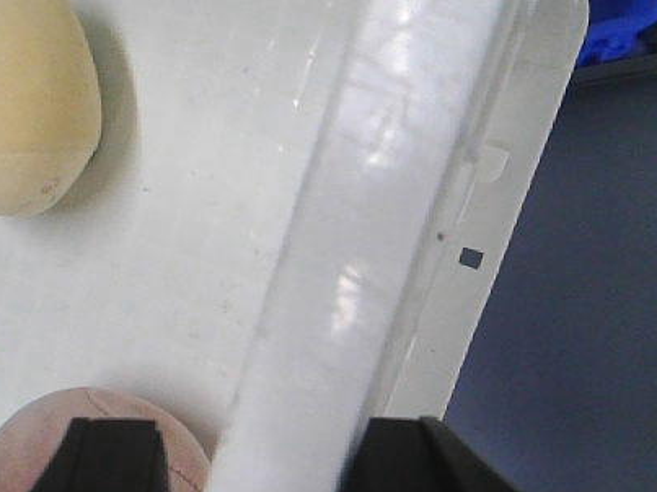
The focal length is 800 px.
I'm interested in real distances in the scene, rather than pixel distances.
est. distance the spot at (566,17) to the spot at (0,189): 19.7 cm
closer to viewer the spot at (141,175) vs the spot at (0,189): The spot at (0,189)
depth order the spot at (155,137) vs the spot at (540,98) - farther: The spot at (155,137)
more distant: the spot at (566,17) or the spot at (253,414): The spot at (566,17)
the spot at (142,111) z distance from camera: 33.9 cm
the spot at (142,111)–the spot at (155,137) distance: 1.3 cm
